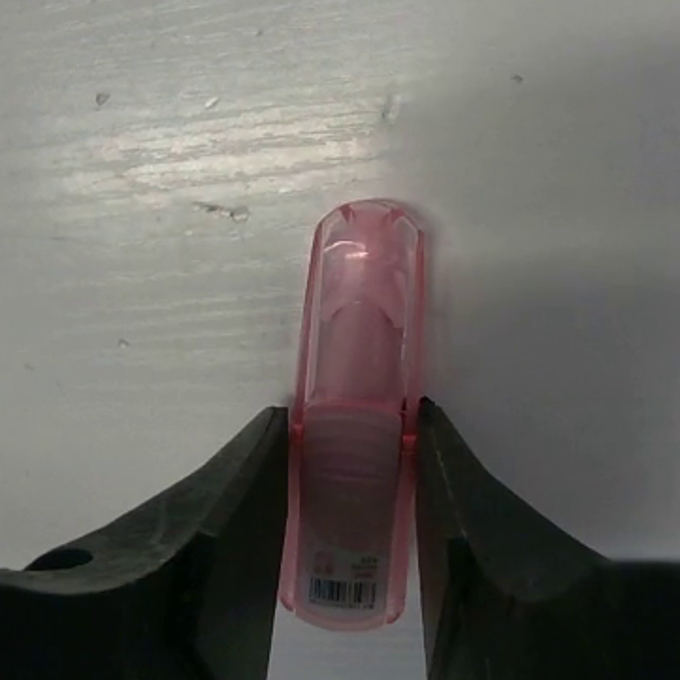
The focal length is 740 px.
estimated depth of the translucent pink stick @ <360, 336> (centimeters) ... 13.5
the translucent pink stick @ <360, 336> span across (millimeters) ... 23
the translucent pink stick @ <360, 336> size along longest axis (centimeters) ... 8.2
